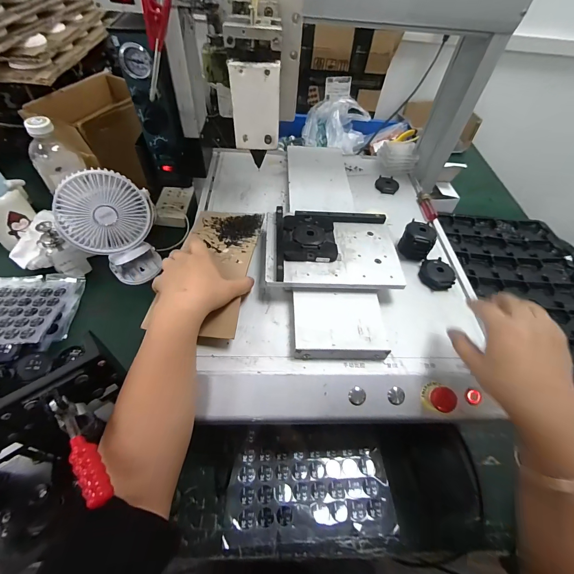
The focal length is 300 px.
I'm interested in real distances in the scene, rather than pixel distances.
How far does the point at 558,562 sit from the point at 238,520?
0.343 metres

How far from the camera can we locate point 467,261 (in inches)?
27.78

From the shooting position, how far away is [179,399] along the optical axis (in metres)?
0.310

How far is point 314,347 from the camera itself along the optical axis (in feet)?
1.212

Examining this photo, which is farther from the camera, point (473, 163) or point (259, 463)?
point (473, 163)

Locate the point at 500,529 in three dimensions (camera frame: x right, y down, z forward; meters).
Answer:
(0.295, 0.337, 0.411)

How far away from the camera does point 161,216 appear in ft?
2.323

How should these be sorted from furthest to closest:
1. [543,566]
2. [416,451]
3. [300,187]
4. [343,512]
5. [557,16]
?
[557,16], [300,187], [416,451], [343,512], [543,566]

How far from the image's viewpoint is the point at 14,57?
556 mm

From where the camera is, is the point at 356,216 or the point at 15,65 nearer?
the point at 356,216

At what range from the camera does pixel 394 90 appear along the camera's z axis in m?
0.992

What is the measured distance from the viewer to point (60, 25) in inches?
26.03

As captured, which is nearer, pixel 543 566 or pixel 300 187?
pixel 543 566

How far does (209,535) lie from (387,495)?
0.805 feet

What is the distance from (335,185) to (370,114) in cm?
53.2

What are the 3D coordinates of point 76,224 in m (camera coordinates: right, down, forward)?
(-0.377, -0.111, 0.531)

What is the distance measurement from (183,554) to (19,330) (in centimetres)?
42.9

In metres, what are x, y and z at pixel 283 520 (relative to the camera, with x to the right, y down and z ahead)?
(-0.005, 0.312, 0.397)

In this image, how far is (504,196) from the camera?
89.9 cm

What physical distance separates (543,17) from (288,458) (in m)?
1.888

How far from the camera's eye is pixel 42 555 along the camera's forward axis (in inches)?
13.95

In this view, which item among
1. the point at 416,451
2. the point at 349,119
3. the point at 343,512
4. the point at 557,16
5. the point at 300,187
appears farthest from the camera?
the point at 557,16

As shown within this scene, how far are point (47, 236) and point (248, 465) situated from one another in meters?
0.534
